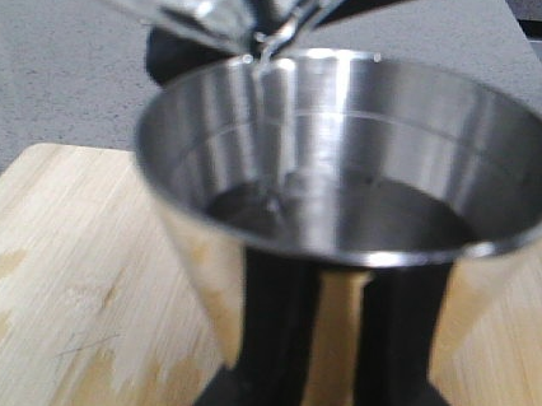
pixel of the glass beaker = Not found.
nearer the camera, the point at (507,239) or the point at (87,229) = point at (507,239)
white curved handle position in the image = No white curved handle in this image.
jigger (x, y) = (351,220)
